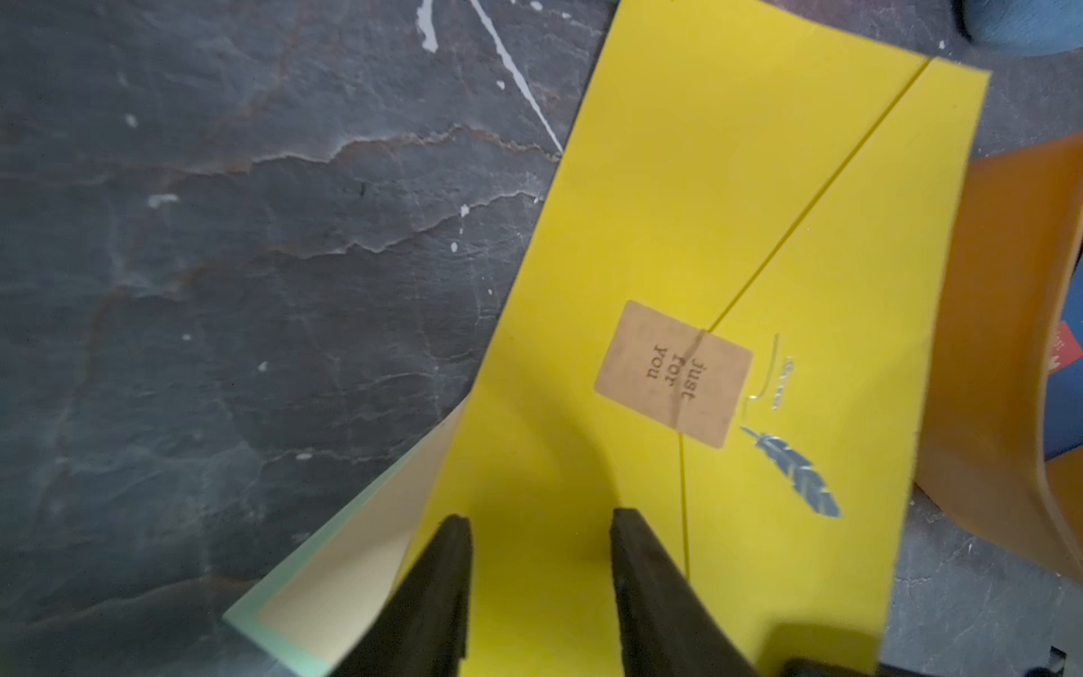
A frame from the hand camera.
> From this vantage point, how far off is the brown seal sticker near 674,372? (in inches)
4.3in.
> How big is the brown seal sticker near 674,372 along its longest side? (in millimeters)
41mm.
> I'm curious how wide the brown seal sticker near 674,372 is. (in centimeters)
2.8cm.
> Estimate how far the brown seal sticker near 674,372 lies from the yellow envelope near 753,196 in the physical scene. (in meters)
0.056m.
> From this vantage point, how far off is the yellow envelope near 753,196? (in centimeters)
11.5cm.
